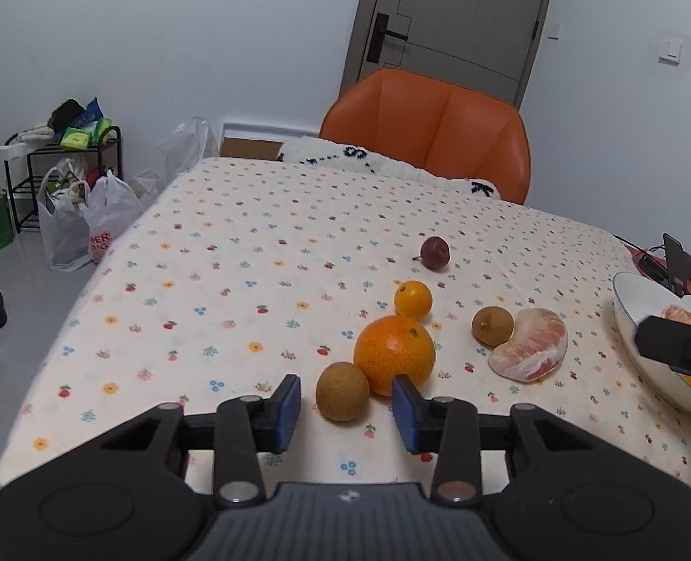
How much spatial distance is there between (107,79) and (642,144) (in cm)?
213.2

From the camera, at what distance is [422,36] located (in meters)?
1.344

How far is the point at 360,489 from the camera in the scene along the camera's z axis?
0.193 ft

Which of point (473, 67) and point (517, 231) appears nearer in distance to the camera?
point (517, 231)

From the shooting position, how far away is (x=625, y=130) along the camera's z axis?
930mm

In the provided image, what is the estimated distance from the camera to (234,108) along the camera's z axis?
4.773ft

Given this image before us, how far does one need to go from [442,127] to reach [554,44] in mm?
1139

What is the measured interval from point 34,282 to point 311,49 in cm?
152.5

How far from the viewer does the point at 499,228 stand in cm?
41.7

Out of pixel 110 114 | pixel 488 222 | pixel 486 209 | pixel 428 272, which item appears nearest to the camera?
pixel 428 272

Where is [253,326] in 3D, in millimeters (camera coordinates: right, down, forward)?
(-52, 26, 203)

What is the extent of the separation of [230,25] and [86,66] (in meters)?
0.711

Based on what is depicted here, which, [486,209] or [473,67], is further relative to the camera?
[473,67]

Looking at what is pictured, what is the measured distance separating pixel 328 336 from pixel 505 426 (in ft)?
0.426

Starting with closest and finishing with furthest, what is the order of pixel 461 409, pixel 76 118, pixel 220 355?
pixel 461 409
pixel 220 355
pixel 76 118

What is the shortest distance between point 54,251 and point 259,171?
135.8 centimetres

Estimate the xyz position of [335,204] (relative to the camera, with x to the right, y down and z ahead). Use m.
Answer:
(-0.010, -0.077, 0.371)

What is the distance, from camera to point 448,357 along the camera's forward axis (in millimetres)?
213

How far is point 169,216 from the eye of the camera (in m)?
0.289

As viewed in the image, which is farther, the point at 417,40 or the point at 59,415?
the point at 417,40

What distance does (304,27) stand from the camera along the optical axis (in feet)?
4.225

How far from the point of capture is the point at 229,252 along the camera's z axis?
260 mm

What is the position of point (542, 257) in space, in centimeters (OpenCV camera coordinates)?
(22.3, -2.7, 37.9)
